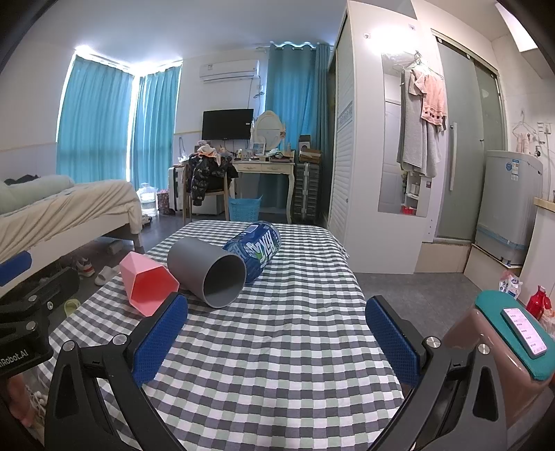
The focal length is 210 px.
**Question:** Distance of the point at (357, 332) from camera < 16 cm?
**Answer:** No

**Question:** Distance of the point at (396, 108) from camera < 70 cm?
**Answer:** No

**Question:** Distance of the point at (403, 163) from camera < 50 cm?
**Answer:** No

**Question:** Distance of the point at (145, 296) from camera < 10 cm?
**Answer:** No

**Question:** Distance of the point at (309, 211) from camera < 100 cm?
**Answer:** No

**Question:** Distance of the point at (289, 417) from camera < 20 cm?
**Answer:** Yes

